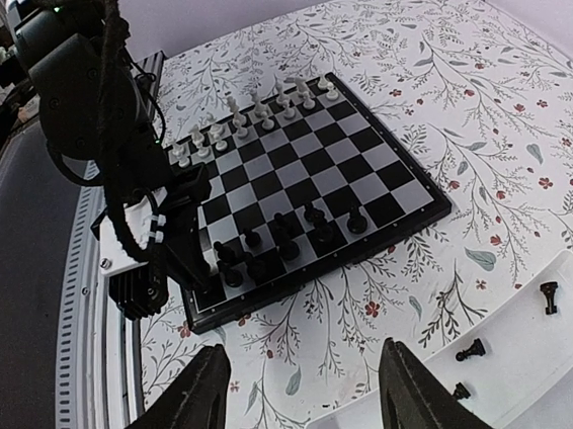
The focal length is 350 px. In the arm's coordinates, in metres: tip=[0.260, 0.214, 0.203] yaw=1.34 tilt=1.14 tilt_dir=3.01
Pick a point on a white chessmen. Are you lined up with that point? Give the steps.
White chessmen: at (308, 104)
Going straight down, the gripper lands at: (354, 397)
Error right in the picture ≈ -0.022 m
Error up in the picture ≈ 0.348 m
Picture right, in the arm's axes = (cos(yaw), sin(yaw)) = (cos(1.34), sin(1.34)) = (0.229, 0.973)
Picture up, in the arm's axes = (-sin(yaw), cos(yaw)) = (-0.973, 0.229)
Move = error right * picture right + error up * picture up = -0.022 * (0.229, 0.973) + 0.348 * (-0.973, 0.229) = (-0.344, 0.058) m
Target = tip + move = (0.260, 0.214) + (-0.344, 0.058) = (-0.084, 0.272) m
Length of the move = sqrt((-0.344)^2 + 0.058^2) = 0.349 m
Lined up (within 0.02 m)? 0.349 >= 0.02, so no
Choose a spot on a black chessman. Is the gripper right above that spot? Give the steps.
Black chessman: at (476, 348)
Going straight down, the gripper lands at: (354, 397)
Error right in the picture ≈ 0.102 m
Error up in the picture ≈ 0.023 m
Picture right, in the arm's axes = (cos(yaw), sin(yaw)) = (cos(1.34), sin(1.34)) = (0.229, 0.973)
Picture up, in the arm's axes = (-sin(yaw), cos(yaw)) = (-0.973, 0.229)
Move = error right * picture right + error up * picture up = 0.102 * (0.229, 0.973) + 0.023 * (-0.973, 0.229) = (0.001, 0.105) m
Target = tip + move = (0.260, 0.214) + (0.001, 0.105) = (0.261, 0.319) m
Length of the move = sqrt(0.001^2 + 0.105^2) = 0.105 m
Lined up (within 0.02 m)? 0.105 >= 0.02, so no
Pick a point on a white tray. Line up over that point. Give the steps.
White tray: at (533, 347)
Going straight down, the gripper lands at: (354, 397)
Error right in the picture ≈ 0.157 m
Error up in the picture ≈ 0.013 m
Picture right, in the arm's axes = (cos(yaw), sin(yaw)) = (cos(1.34), sin(1.34)) = (0.229, 0.973)
Picture up, in the arm's axes = (-sin(yaw), cos(yaw)) = (-0.973, 0.229)
Move = error right * picture right + error up * picture up = 0.157 * (0.229, 0.973) + 0.013 * (-0.973, 0.229) = (0.023, 0.156) m
Target = tip + move = (0.260, 0.214) + (0.023, 0.156) = (0.283, 0.370) m
Length of the move = sqrt(0.023^2 + 0.156^2) = 0.158 m
Already lined up (within 0.02 m)? 0.158 >= 0.02, so no
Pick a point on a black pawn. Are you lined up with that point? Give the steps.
Black pawn: at (357, 222)
Going straight down, the gripper lands at: (354, 397)
Error right in the picture ≈ 0.018 m
Error up in the picture ≈ 0.157 m
Picture right, in the arm's axes = (cos(yaw), sin(yaw)) = (cos(1.34), sin(1.34)) = (0.229, 0.973)
Picture up, in the arm's axes = (-sin(yaw), cos(yaw)) = (-0.973, 0.229)
Move = error right * picture right + error up * picture up = 0.018 * (0.229, 0.973) + 0.157 * (-0.973, 0.229) = (-0.149, 0.053) m
Target = tip + move = (0.260, 0.214) + (-0.149, 0.053) = (0.111, 0.267) m
Length of the move = sqrt((-0.149)^2 + 0.053^2) = 0.158 m
Lined up (within 0.02 m)? 0.158 >= 0.02, so no
